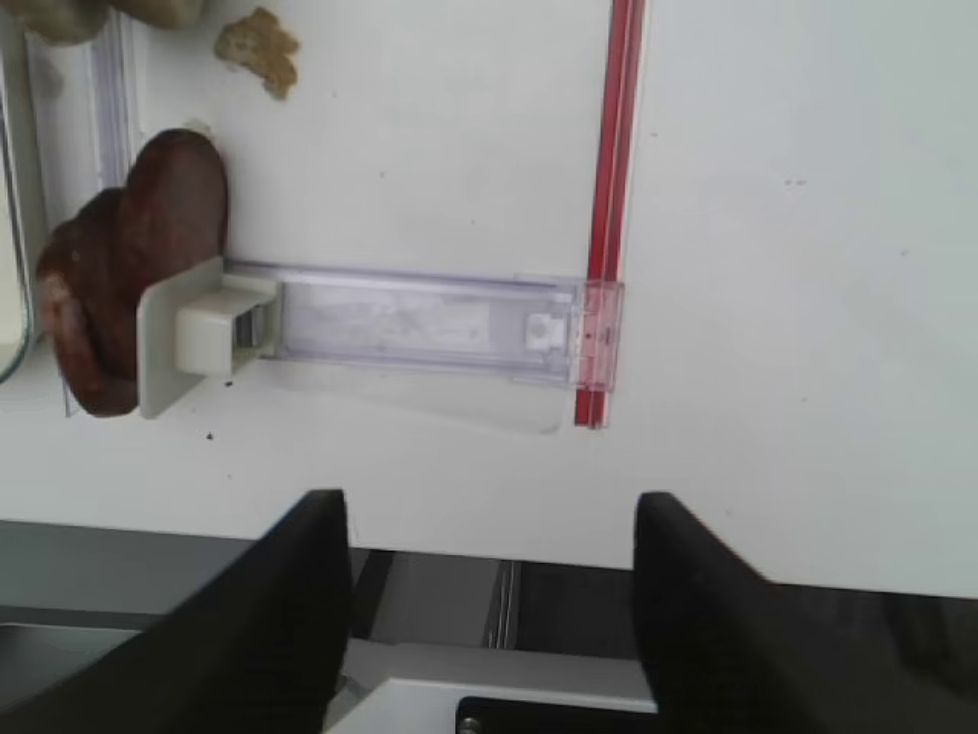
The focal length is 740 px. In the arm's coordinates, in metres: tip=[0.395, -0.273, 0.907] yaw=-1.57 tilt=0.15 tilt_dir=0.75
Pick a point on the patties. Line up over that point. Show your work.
Patties: at (130, 274)
Spot straight below the gripper: (531, 329)
Gap right in the image ~ -0.106 m
Gap up in the image ~ 0.027 m
Image right, in the arm's axes = (cos(yaw), sin(yaw)) = (cos(-1.57), sin(-1.57)) = (0.001, -1.000)
Image up, in the arm's axes = (-sin(yaw), cos(yaw)) = (1.000, 0.001)
Move = gap right * image right + gap up * image up = -0.106 * (0.001, -1.000) + 0.027 * (1.000, 0.001) = (0.027, 0.106) m
New position = tip + move = (0.395, -0.273) + (0.027, 0.106) = (0.422, -0.167) m
Length of the move = sqrt(0.027**2 + 0.106**2) = 0.109 m
Lined up to begin with (within 0.02 m)? 0.109 >= 0.02, so no
